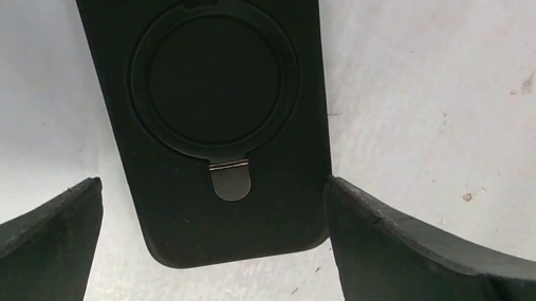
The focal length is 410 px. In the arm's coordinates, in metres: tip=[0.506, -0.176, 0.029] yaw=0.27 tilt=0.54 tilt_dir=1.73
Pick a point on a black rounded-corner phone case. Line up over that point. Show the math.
Black rounded-corner phone case: pixel (204, 35)
Going straight down, the gripper lands at: (208, 179)
Gap right in the image ~ 0.000 m
Gap up in the image ~ 0.052 m
Image right, in the arm's axes = (cos(yaw), sin(yaw)) = (cos(0.27), sin(0.27)) = (0.964, 0.267)
Image up, in the arm's axes = (-sin(yaw), cos(yaw)) = (-0.267, 0.964)
Move = gap right * image right + gap up * image up = 0.000 * (0.964, 0.267) + 0.052 * (-0.267, 0.964) = (-0.014, 0.050) m
New position = tip + move = (0.506, -0.176) + (-0.014, 0.050) = (0.492, -0.126) m
Length of the move = sqrt((-0.014)**2 + 0.050**2) = 0.052 m
Already lined up (within 0.02 m)? 0.052 >= 0.02, so no
